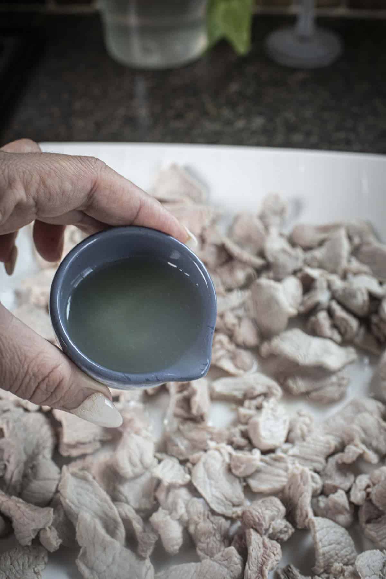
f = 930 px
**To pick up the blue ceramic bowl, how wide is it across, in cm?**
7.0cm

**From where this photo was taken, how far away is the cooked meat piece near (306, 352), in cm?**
47.1cm

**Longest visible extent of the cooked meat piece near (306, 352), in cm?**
4.9cm

